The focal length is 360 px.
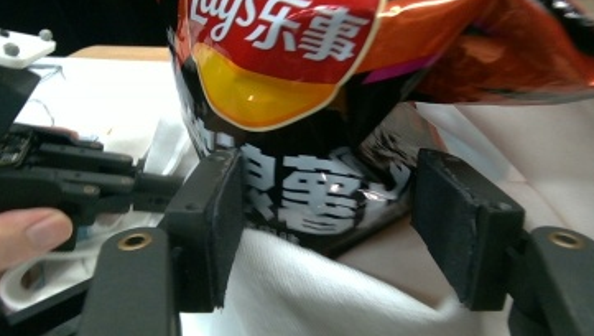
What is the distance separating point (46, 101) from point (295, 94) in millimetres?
515

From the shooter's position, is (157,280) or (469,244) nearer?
(157,280)

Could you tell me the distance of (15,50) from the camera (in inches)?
6.56

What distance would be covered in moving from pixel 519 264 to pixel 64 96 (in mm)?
558

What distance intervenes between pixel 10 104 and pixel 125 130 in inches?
8.49

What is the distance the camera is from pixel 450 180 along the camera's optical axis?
0.092m

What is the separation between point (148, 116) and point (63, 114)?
126 millimetres

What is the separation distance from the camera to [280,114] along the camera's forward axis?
98 mm

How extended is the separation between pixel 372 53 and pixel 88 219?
178 mm

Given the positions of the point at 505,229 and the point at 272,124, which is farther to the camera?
the point at 272,124

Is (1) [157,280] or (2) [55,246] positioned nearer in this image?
(1) [157,280]

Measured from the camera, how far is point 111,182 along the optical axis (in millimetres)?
206

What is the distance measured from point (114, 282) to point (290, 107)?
0.190 ft

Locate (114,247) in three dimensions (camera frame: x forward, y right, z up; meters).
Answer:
(0.069, -0.035, -0.015)

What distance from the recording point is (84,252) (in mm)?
229

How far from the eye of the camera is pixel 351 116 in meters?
0.094

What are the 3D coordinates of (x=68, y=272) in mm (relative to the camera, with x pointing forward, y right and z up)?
(227, -143, -66)

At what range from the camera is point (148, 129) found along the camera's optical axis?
1.231ft

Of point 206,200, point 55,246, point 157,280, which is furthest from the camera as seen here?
point 55,246

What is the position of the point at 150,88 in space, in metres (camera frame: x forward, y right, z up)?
(0.462, -0.188, 0.103)

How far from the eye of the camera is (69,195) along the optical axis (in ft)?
0.608

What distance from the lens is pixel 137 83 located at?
1.582ft

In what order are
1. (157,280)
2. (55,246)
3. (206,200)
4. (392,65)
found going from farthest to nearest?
1. (55,246)
2. (392,65)
3. (206,200)
4. (157,280)
